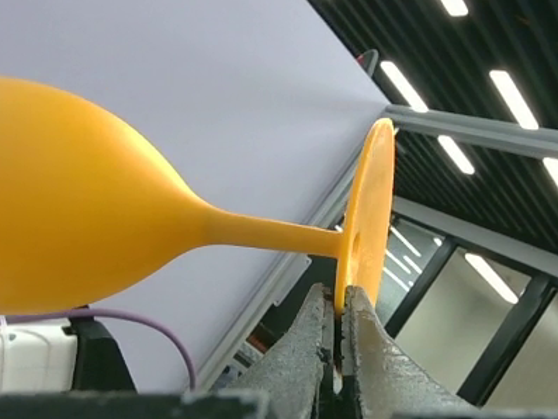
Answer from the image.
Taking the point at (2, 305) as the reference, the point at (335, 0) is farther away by three thousand one hundred twenty-seven millimetres.
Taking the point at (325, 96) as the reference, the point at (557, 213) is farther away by two thousand seven hundred forty-five millimetres.
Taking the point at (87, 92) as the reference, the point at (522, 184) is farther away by two thousand nine hundred thirty-two millimetres.
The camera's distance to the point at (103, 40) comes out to seven hundred thirty-four millimetres.
